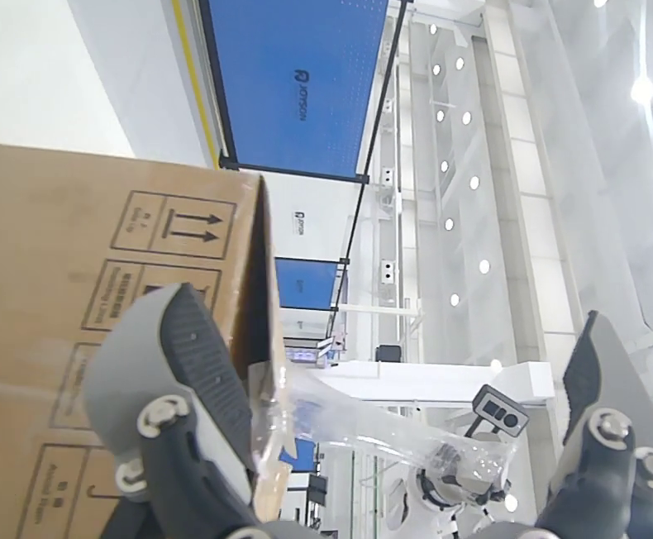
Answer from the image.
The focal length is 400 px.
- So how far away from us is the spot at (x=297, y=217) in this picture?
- Roughly 3.77 m.
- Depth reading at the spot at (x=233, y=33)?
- Roughly 2.35 m.
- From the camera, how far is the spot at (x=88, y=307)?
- Roughly 0.18 m.
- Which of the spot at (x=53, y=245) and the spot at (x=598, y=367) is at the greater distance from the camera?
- The spot at (x=53, y=245).
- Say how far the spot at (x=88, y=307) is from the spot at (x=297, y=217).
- Roughly 3.63 m.
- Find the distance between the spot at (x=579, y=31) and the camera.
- Roughly 5.01 m.
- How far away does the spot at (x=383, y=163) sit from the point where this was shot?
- Roughly 7.38 m.
